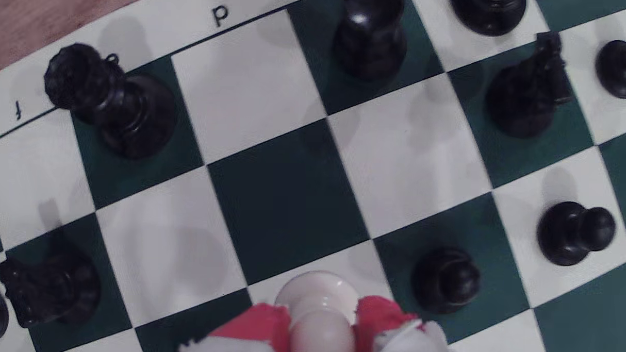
Find the distance between the surface at column 603, row 126 and the camera. Tell me briefly. -> Looks like 176 millimeters.
How far away from the viewer does the surface at column 595, row 75 sit? Tell me briefly. -> 178 millimeters, roughly.
Camera-to-surface at column 361, row 110 range? Tell me briefly. -> Approximately 182 millimeters.
How far does the camera sit from the surface at column 377, row 244? Tell me briefly. -> I'd say 177 millimeters.
From where this photo was taken, how far away is the surface at column 284, row 240? Tell me briefly. -> About 179 millimeters.
depth from camera for the surface at column 181, row 126
Tell me briefly. -> Its depth is about 185 millimeters.
Is the camera more than 81 millimeters away from the surface at column 624, row 241? -> yes
